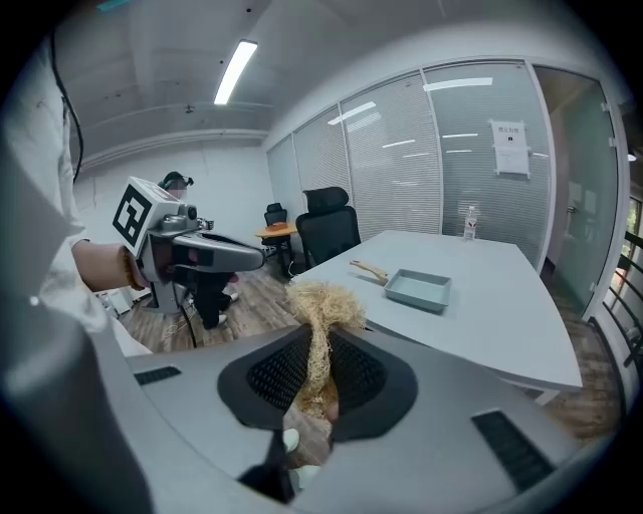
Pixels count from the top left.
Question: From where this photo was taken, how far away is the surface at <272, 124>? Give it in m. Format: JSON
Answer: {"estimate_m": 2.332}

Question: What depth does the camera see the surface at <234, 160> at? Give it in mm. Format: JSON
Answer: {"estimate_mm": 2494}

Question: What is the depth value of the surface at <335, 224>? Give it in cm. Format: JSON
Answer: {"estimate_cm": 94.5}

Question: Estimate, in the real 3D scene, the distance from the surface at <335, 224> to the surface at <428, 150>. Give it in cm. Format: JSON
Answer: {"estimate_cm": 118.4}

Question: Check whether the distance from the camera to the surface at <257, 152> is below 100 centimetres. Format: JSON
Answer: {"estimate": false}

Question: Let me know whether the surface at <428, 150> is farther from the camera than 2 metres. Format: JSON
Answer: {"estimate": false}

